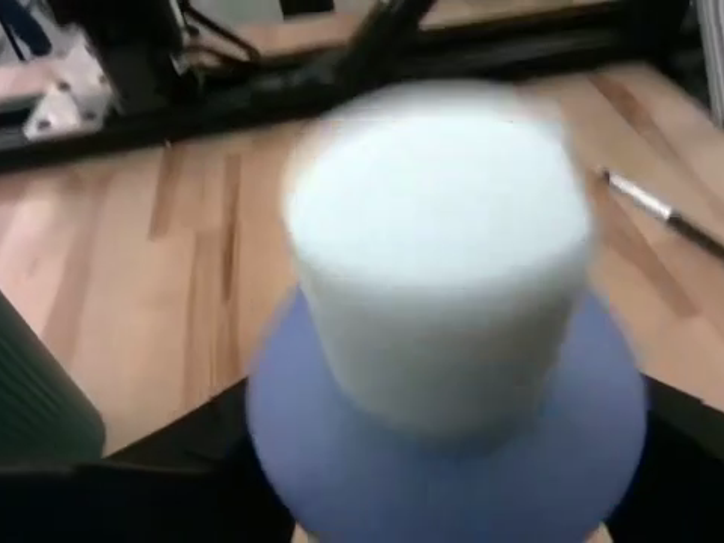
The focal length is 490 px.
pixel <430, 42> depth value:
0.377 m
3D dist pixel <187, 202> to pixel <625, 147>:
0.273 m
which nearer pixel <187, 409> vs pixel <524, 70>:
Pixel <187, 409>
distance from camera to pixel <187, 202>:
0.307 m
pixel <74, 128> depth (from camera):
0.342 m
